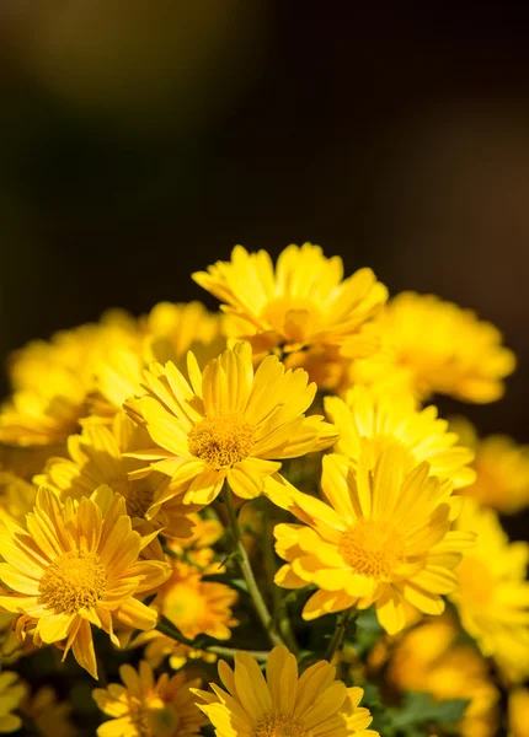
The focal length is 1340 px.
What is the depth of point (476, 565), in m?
0.43
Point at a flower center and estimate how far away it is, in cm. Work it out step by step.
Pixel: (73, 582)
Edges: (43, 603), (100, 563)
Span in pixels = sqrt((100 - 43)^2 + (603 - 563)^2) = 70 px
True span: about 1.7 cm
Distance = focal length * true span / span in pixels = 1340 * 1.7 / 70 = 32.5 cm
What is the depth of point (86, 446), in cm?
34.6
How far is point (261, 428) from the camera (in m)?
0.33
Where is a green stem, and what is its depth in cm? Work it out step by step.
Pixel: (250, 574)
Edges: (224, 493), (274, 644)
Span in pixels = sqrt((274 - 224)^2 + (644 - 493)^2) = 159 px
True span: about 4.0 cm
Distance = focal length * true span / span in pixels = 1340 * 4.0 / 159 = 33.7 cm
